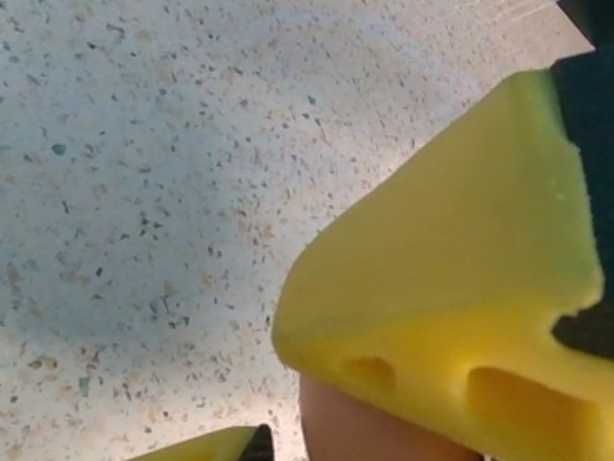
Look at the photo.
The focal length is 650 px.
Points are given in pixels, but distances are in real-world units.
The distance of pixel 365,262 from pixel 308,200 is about 17 cm.
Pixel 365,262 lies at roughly 6 cm from the camera.
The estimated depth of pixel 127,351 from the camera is 16 cm.
